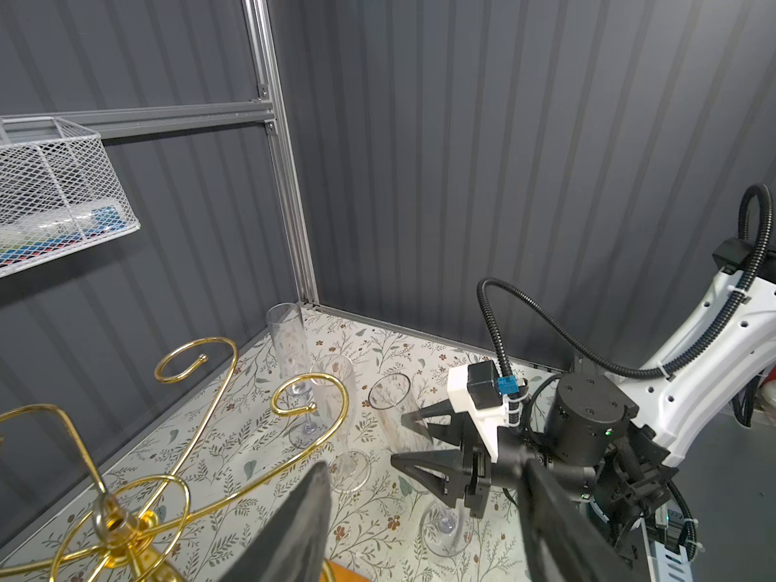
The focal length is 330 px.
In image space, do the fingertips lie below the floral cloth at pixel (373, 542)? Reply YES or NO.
NO.

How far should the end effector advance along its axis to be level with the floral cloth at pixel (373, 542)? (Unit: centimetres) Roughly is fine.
About 19 cm.

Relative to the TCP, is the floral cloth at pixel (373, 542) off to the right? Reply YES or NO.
NO.

